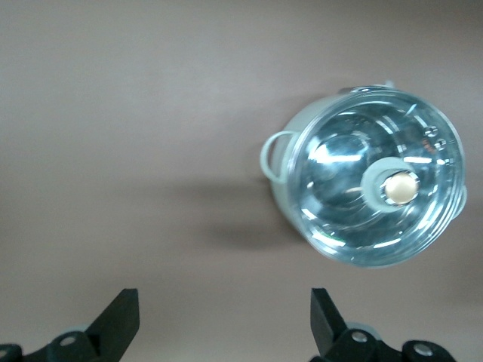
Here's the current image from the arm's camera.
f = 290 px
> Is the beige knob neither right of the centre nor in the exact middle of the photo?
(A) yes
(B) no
B
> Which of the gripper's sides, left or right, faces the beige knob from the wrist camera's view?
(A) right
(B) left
A
